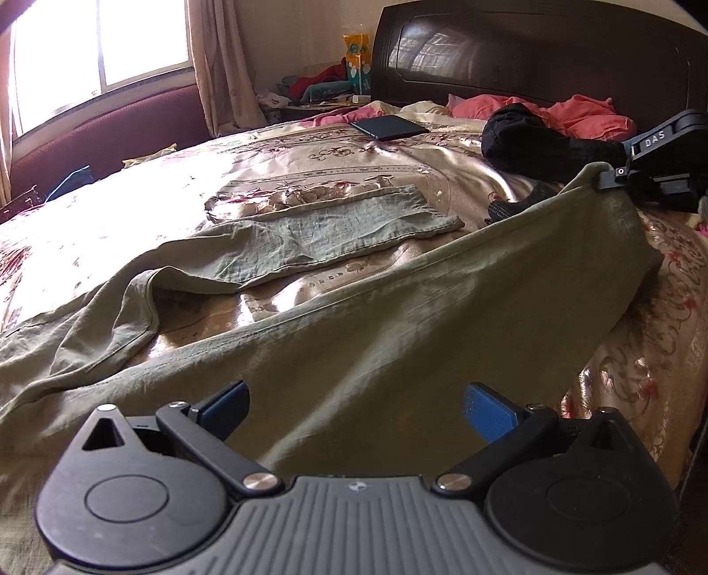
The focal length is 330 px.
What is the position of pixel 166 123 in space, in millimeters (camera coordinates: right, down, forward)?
(-1187, -1145, 1569)

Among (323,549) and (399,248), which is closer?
(323,549)

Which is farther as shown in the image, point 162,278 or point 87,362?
point 162,278

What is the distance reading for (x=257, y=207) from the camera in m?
0.450

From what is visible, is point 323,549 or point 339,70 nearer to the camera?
point 323,549

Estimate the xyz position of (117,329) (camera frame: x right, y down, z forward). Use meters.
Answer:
(-0.222, 0.021, 0.248)

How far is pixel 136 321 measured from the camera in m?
0.253

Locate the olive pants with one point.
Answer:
(354, 318)

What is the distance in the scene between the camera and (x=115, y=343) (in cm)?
23.3

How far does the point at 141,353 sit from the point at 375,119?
1.028m

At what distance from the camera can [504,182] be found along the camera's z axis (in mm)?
490

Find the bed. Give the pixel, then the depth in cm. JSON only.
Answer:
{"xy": [336, 168], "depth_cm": 58.8}

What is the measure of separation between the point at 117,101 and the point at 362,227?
221.5 cm

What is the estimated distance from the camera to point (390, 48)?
120.5cm

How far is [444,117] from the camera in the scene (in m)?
0.856

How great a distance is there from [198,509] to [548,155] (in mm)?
660

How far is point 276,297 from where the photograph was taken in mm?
290

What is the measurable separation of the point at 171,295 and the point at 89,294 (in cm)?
15.5

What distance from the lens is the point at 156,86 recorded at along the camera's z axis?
1.482 meters
